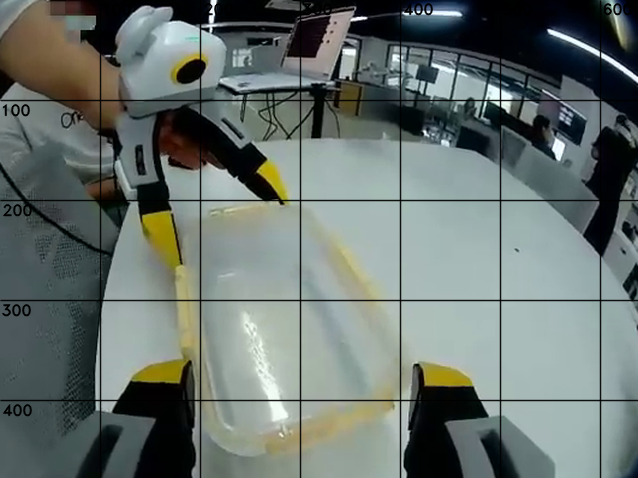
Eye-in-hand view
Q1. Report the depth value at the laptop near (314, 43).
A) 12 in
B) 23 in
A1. B

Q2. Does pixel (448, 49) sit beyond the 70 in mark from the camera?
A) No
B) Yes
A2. B

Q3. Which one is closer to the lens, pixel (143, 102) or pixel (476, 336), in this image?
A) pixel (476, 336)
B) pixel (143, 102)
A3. B

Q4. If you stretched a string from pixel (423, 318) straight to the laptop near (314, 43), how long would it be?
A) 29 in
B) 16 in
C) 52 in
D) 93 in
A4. A

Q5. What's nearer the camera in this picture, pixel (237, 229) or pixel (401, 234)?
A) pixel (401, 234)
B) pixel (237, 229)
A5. B

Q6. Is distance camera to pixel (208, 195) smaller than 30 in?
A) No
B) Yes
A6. B

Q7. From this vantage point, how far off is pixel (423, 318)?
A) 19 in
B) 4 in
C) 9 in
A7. C

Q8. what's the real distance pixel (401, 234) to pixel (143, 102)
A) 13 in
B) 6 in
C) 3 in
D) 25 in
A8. A

